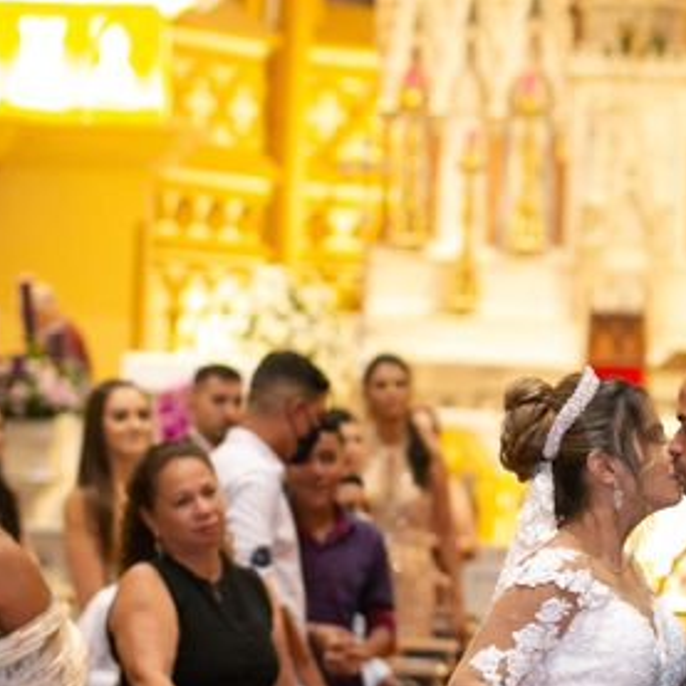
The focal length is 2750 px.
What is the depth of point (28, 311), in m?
11.492
